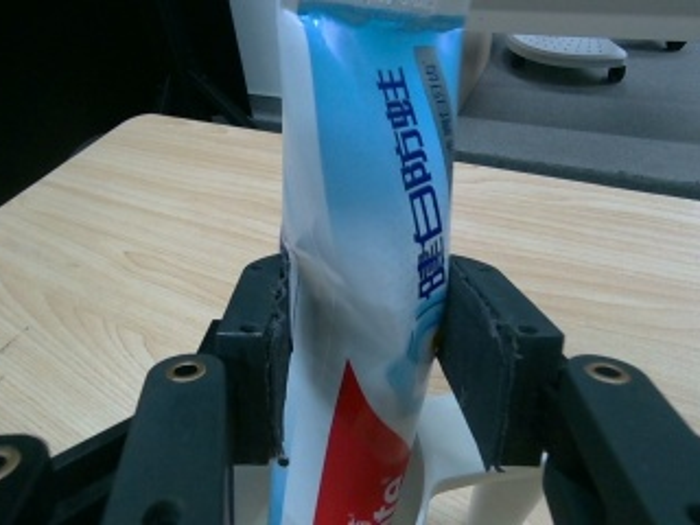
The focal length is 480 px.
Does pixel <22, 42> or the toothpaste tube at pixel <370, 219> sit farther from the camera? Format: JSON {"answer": "pixel <22, 42>"}
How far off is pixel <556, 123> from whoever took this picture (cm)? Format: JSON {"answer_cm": 157.2}
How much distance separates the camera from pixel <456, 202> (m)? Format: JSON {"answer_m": 0.353}
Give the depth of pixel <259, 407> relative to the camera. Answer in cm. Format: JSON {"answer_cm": 7.4}
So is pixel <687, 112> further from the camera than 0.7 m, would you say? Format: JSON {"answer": true}
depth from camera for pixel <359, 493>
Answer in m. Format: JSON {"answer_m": 0.095}
